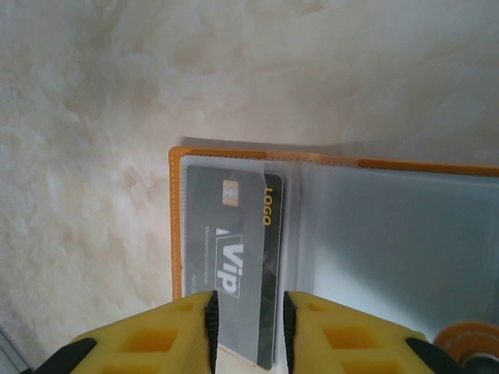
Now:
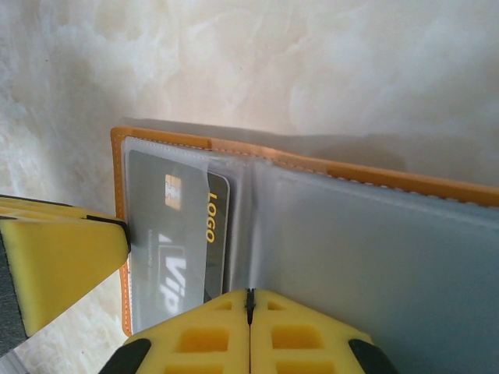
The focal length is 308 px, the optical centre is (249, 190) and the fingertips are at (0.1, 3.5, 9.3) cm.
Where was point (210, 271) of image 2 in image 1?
[268, 249]
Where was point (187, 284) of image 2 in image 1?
[245, 264]
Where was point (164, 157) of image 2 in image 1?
[221, 167]
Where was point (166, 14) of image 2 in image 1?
[241, 60]
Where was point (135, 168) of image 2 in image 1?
[193, 179]
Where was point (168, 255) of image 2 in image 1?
[225, 245]
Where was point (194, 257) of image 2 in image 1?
[252, 241]
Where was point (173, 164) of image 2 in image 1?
[231, 172]
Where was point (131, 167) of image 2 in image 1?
[189, 179]
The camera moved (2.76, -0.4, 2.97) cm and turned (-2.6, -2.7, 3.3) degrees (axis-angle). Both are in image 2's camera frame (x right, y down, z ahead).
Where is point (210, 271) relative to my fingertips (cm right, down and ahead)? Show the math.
Match in image 1: (268, 249)
Lens distortion: small
Without the rotation = (268, 249) rotated by (2.6, 2.7, -3.3) degrees = (285, 233)
Parallax in x = 285 - 210 = 75 px
Pixels from centre = 285 - 249 = 36 px
Depth = (focal length * move right - pixels from centre * move ahead) / parallax = (308 * 2.76 - 36 * 2.97) / 75 = (850.08 - 106.92) / 75 = 743.16 / 75 = 9.9 cm
Right of the camera = (x - centre x) * depth / focal length = (210 - 249) * 9.9 / 308 = -1.3 cm
Down from the camera = (y - centre y) * depth / focal length = (271 - 190) * 9.9 / 308 = 2.6 cm
From the fingertips = (right, down, depth) - fingertips = (-1.3, 2.6, 9.9) - (0.1, 3.5, 9.3) = (-1.4, -0.9, 0.6) cm
Is that point where the fingertips would close? maybe
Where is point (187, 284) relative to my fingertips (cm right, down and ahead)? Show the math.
Match in image 1: (245, 264)
Lens distortion: small
Without the rotation = (245, 264) rotated by (2.6, 2.7, -3.3) degrees = (263, 249)
Parallax in x = 263 - 187 = 76 px
Pixels from centre = 263 - 249 = 14 px
Depth = (focal length * move right - pixels from centre * move ahead) / parallax = (308 * 2.76 - 14 * 2.97) / 76 = (850.08 - 41.58) / 76 = 808.5 / 76 = 10.6 cm
Right of the camera = (x - centre x) * depth / focal length = (187 - 249) * 10.6 / 308 = -2.1 cm
Down from the camera = (y - centre y) * depth / focal length = (284 - 190) * 10.6 / 308 = 3.2 cm
From the fingertips = (right, down, depth) - fingertips = (-2.1, 3.2, 10.6) - (0.1, 3.5, 9.3) = (-2.2, -0.3, 1.3) cm
Is that point where the fingertips would close? maybe
